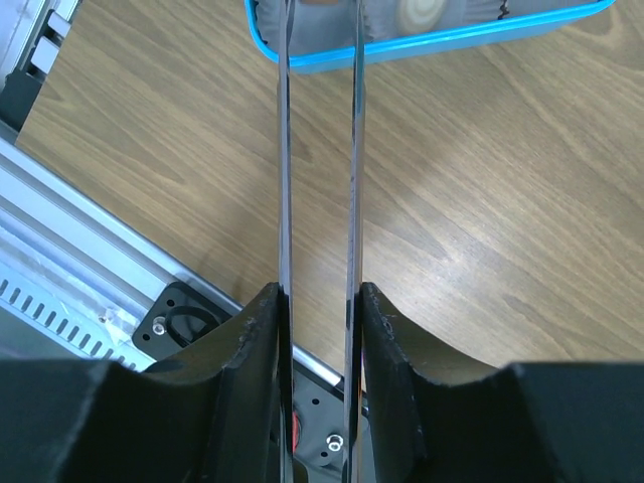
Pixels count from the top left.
Is the box at pixel (x=433, y=40) more distant from the camera than 0.5 metres? Answer yes or no. Answer: no
Is the spot at (x=533, y=49) more distant from the camera than 0.5 metres? Answer yes or no. Answer: no
Is the spot at (x=391, y=71) more distant from the camera than 0.48 metres? Answer yes or no. Answer: no
Is the spot at (x=204, y=63) more distant from the camera than 0.1 metres? Answer yes or no. Answer: yes
